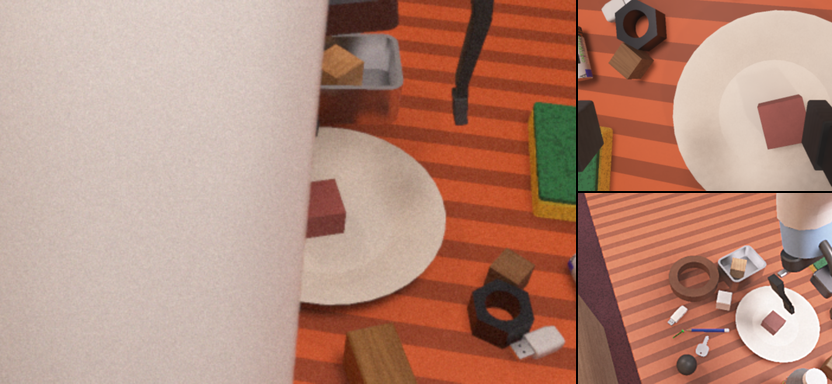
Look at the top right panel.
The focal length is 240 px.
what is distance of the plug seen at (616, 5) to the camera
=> 23.1 centimeters
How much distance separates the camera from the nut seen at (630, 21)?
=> 22.9 centimeters
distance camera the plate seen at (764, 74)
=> 20.7 centimeters
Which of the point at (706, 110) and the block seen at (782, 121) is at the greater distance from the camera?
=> the point at (706, 110)
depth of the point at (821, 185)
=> 19.4 centimeters
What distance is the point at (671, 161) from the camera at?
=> 24.3 centimeters
